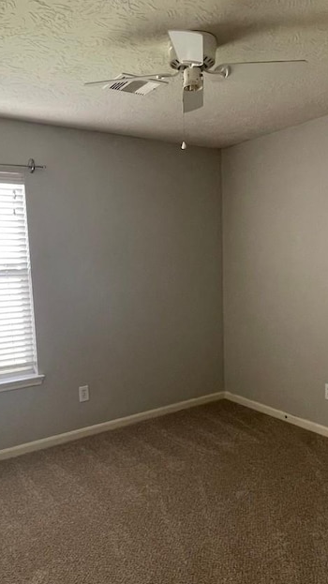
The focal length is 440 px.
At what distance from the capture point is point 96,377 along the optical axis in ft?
12.1

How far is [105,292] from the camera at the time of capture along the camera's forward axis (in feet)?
12.1

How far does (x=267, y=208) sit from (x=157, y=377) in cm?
178

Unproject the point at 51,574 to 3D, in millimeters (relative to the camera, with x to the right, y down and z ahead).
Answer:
(-534, 1339, 2036)

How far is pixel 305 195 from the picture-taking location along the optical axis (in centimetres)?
352

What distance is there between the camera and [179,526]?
2.36 meters

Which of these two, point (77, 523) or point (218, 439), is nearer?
point (77, 523)

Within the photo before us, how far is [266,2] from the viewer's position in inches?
71.0

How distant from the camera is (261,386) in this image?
4.04 m

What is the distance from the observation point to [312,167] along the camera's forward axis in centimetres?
345

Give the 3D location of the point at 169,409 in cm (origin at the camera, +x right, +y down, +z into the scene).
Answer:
(5, 110, 408)

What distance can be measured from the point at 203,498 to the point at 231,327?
1976mm

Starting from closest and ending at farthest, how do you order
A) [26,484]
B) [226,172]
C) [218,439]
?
[26,484]
[218,439]
[226,172]

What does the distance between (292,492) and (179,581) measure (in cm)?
101

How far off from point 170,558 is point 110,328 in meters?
1.95

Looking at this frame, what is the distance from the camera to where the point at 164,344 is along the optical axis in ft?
13.2

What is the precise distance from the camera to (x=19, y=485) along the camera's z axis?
2874mm

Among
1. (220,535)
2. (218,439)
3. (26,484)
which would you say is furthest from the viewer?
(218,439)

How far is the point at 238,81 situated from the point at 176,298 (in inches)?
78.9

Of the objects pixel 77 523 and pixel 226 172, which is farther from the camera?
pixel 226 172

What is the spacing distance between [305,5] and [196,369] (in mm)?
3090

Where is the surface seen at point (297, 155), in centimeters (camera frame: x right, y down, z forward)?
(106, -107, 356)

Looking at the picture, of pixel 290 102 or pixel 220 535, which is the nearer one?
pixel 220 535
